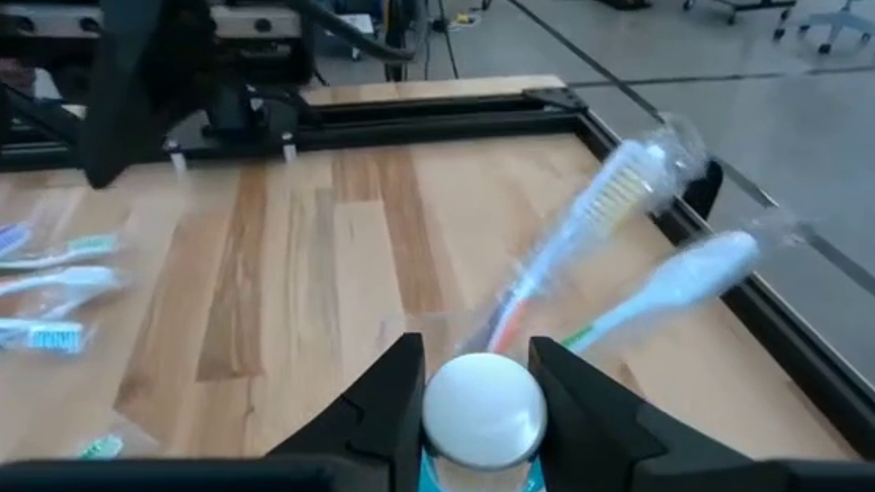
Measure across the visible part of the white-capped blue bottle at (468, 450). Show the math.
Physical span ≈ 1.8 cm
Edges: (427, 449), (535, 454)
Span in the image = sqrt((535 - 427)^2 + (454 - 449)^2) = 108 px
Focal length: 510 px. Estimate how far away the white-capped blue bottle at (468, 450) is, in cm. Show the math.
Depth = focal length * physical span / span in the image = 510 * 1.8 / 108 = 8.5 cm
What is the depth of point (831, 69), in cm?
336.6
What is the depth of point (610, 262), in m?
0.396
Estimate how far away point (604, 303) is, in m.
0.360
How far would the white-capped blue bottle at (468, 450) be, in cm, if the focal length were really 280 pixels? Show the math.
Depth = focal length * physical span / span in the image = 280 * 1.8 / 108 = 4.7 cm
